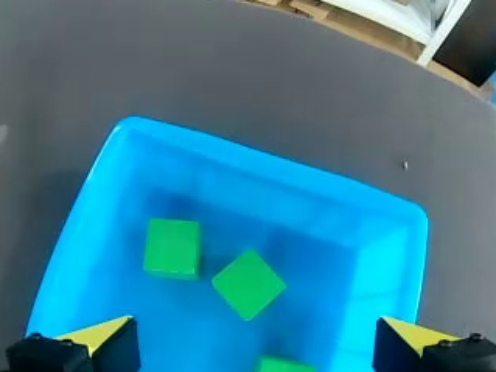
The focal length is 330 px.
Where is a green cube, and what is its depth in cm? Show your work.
Position in the image: (173, 246)
Edges: (170, 277), (175, 220)
Apparent span = sqrt((175 - 170)**2 + (277 - 220)**2) = 57 px
True span ~ 3.2 cm
Depth = focal length * true span / apparent span = 330 * 3.2 / 57 = 18.5 cm
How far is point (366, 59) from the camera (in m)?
0.284
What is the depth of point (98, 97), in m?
0.239
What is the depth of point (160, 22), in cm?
27.3
